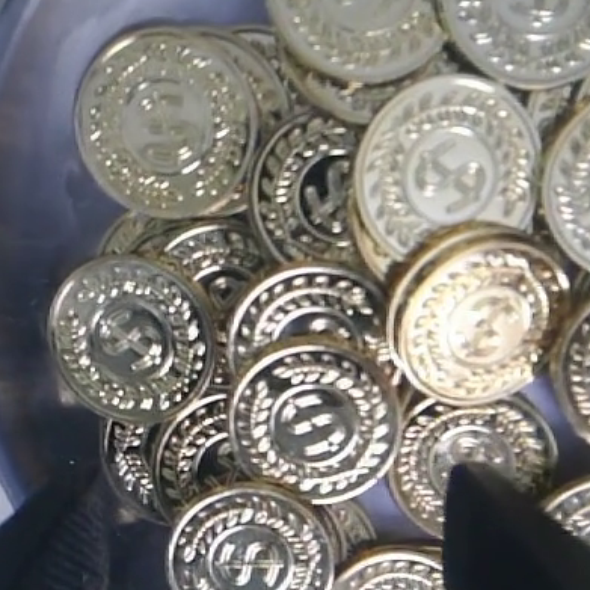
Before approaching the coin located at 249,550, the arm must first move 0.5 centimeters to the left and 2.5 centimeters down.
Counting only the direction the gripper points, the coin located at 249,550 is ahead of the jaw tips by 2.5 centimeters.
